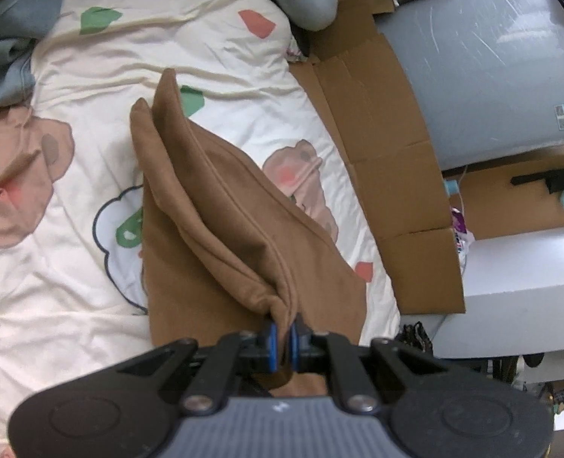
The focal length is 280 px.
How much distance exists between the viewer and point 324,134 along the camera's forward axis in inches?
21.42

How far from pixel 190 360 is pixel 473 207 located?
0.92m

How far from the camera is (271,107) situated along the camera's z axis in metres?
0.43

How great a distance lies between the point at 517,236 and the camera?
25.95 inches

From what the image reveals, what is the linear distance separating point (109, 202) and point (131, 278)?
2.98 inches

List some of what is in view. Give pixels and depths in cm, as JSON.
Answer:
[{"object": "bed sheet", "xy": [56, 291], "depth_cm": 17.6}]

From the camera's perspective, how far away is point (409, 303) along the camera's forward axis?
65.1cm

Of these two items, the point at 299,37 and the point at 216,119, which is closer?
the point at 216,119

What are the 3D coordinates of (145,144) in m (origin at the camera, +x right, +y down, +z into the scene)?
(-0.105, -0.068, 0.191)

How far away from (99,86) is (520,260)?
3.168ft

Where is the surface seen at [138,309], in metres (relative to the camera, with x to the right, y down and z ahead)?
(-0.137, 0.074, 0.233)

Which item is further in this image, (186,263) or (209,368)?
(186,263)

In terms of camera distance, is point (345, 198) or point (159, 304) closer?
point (159, 304)

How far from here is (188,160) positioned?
7.41 inches

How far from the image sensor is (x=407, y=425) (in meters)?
0.04

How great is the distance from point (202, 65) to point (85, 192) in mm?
246

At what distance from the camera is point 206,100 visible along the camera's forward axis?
0.34 m

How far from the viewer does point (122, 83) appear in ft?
0.83
